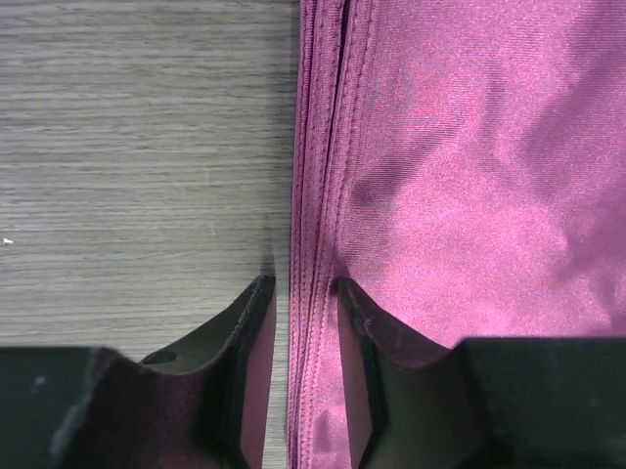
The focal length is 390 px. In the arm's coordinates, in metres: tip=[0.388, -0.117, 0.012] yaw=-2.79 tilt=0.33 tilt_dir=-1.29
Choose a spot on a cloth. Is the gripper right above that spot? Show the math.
Cloth: pixel (460, 168)
Going straight down, the gripper lands at: (305, 283)
Offset right in the image ≈ 0.050 m
Offset up in the image ≈ 0.047 m
Image right, in the arm's axes = (cos(yaw), sin(yaw)) = (cos(-2.79), sin(-2.79)) = (-0.939, -0.344)
Image up, in the arm's axes = (-sin(yaw), cos(yaw)) = (0.344, -0.939)
Move = offset right · image right + offset up · image up = 0.050 · (-0.939, -0.344) + 0.047 · (0.344, -0.939) = (-0.031, -0.061) m
Target = tip + move = (0.388, -0.117) + (-0.031, -0.061) = (0.357, -0.178) m
Length of the move = √((-0.031)² + (-0.061)²) = 0.068 m
Lined up (within 0.02 m)? 0.068 ≥ 0.02, so no
